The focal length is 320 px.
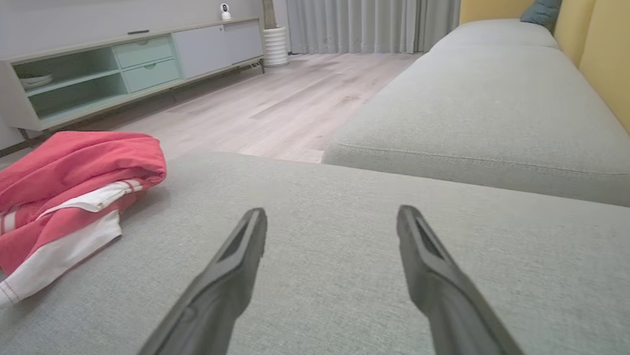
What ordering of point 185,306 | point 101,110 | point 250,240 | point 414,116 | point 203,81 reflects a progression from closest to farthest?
1. point 185,306
2. point 250,240
3. point 414,116
4. point 101,110
5. point 203,81

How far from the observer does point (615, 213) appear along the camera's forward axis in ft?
1.025

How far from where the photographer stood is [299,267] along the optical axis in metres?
0.282

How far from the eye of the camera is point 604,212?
1.039ft

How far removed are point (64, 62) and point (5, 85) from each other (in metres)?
0.387

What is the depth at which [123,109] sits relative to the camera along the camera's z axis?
2.550m

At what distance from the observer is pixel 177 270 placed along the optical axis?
302 millimetres

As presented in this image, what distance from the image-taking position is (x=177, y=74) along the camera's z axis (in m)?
2.414

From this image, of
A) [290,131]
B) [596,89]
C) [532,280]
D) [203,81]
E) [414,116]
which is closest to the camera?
[532,280]

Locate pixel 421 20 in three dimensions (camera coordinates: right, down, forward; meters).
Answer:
(1.113, -1.646, 3.397)

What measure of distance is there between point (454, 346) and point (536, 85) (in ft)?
2.882

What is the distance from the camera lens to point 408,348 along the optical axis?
203mm

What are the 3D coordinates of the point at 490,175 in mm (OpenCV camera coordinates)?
(288, -3, 519)

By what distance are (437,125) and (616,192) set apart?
29.4 centimetres

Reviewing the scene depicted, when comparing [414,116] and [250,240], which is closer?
[250,240]

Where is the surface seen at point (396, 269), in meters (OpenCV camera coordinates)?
(0.068, 0.077, 0.264)

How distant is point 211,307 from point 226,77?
11.239 feet

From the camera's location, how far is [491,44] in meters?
1.353

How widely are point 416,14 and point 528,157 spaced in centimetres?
338.9

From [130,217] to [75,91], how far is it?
85.44 inches

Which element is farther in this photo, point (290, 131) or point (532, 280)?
point (290, 131)

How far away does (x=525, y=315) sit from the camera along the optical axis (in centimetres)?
21.0

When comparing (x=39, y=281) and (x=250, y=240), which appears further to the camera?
(x=39, y=281)
